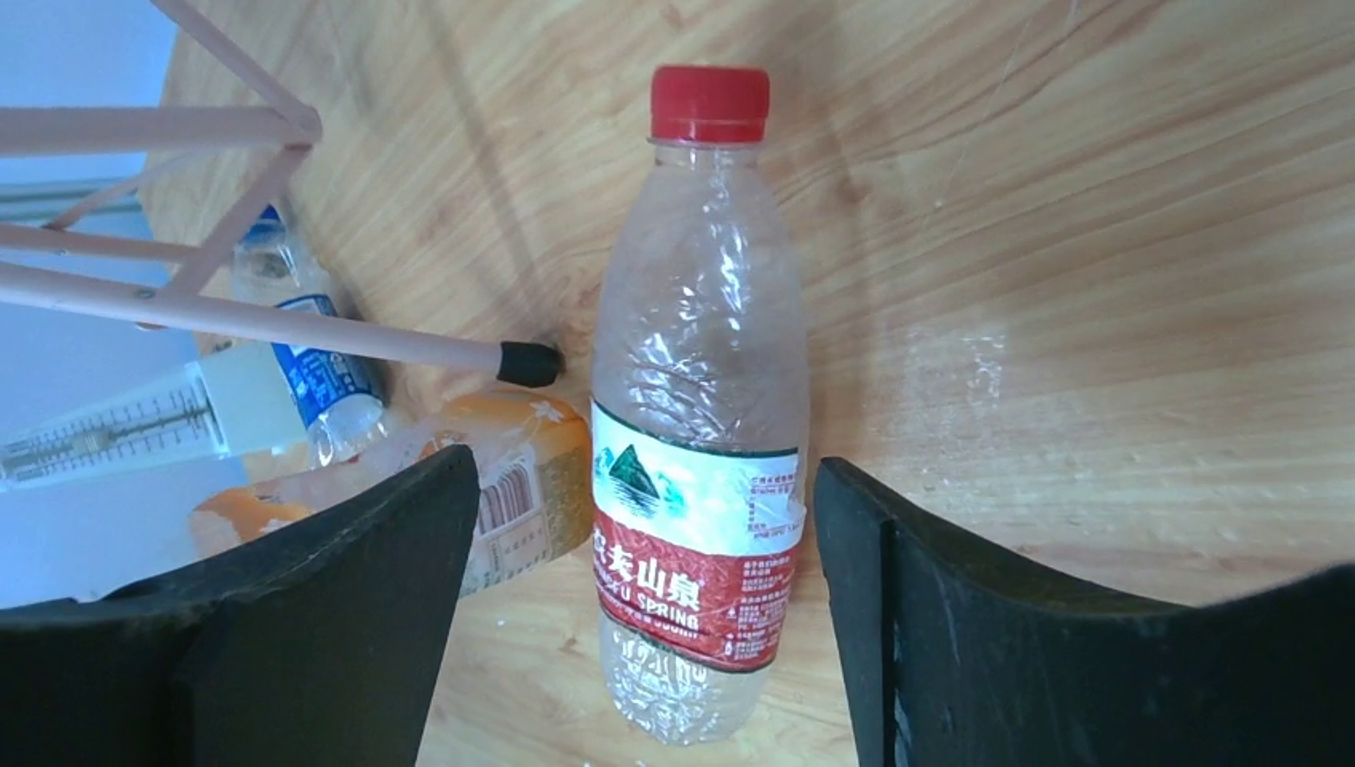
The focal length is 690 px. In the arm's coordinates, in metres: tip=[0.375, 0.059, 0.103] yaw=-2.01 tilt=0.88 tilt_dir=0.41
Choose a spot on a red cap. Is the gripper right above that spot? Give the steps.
Red cap: at (708, 99)
Spot straight below the gripper: (798, 389)
Gap right in the picture ≈ -0.021 m
Gap up in the picture ≈ 0.076 m
Picture right, in the arm's axes = (cos(yaw), sin(yaw)) = (cos(-2.01), sin(-2.01)) = (-0.425, -0.905)
Picture up, in the arm's axes = (-sin(yaw), cos(yaw)) = (0.905, -0.425)
Move = gap right × picture right + gap up × picture up = -0.021 × (-0.425, -0.905) + 0.076 × (0.905, -0.425) = (0.078, -0.013) m
Target = tip + move = (0.375, 0.059) + (0.078, -0.013) = (0.453, 0.046) m
Length of the move = √(0.078² + (-0.013)²) = 0.079 m
Lined up (within 0.02 m)? 0.079 ≥ 0.02, so no
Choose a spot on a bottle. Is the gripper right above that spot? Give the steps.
Bottle: at (699, 342)
Spot straight below the gripper: (798, 389)
Gap right in the picture ≈ -0.022 m
Gap up in the picture ≈ 0.013 m
Picture right, in the arm's axes = (cos(yaw), sin(yaw)) = (cos(-2.01), sin(-2.01)) = (-0.425, -0.905)
Picture up, in the arm's axes = (-sin(yaw), cos(yaw)) = (0.905, -0.425)
Move = gap right × picture right + gap up × picture up = -0.022 × (-0.425, -0.905) + 0.013 × (0.905, -0.425) = (0.021, 0.014) m
Target = tip + move = (0.375, 0.059) + (0.021, 0.014) = (0.396, 0.073) m
Length of the move = √(0.021² + 0.014²) = 0.025 m
Lined up (within 0.02 m)? 0.025 ≥ 0.02, so no
